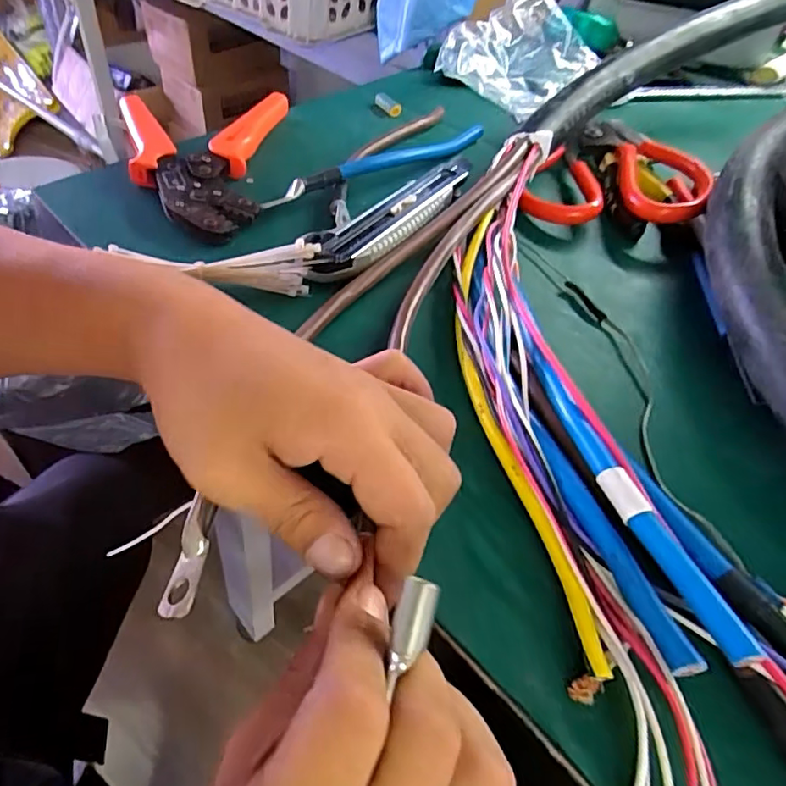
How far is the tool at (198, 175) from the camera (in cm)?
40.8
